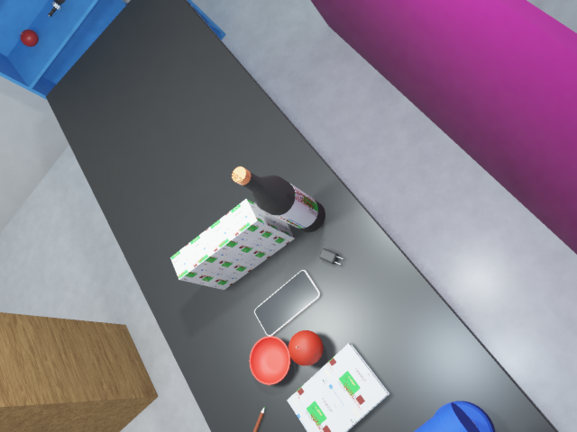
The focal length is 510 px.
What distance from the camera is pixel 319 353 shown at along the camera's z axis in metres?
1.049

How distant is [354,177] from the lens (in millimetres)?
2051

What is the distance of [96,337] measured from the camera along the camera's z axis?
2196 millimetres

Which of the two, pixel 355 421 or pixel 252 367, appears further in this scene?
pixel 252 367

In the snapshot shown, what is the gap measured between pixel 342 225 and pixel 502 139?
0.466m

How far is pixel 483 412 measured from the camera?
35.17 inches

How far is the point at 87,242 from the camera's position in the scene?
2694mm

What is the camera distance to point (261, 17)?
99.36 inches

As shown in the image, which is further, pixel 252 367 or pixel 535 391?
pixel 535 391

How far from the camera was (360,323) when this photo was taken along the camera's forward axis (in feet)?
3.493

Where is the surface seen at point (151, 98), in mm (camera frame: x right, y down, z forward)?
(-416, -356, 1556)

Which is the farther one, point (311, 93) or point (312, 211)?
point (311, 93)

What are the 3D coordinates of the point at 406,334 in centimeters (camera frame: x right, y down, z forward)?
(23.5, 23.6, 101.4)

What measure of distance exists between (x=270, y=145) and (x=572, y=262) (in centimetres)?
105.0

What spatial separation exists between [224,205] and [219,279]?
0.215 meters

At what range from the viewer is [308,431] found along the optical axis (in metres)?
1.042

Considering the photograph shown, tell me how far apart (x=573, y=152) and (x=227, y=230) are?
67.3 centimetres
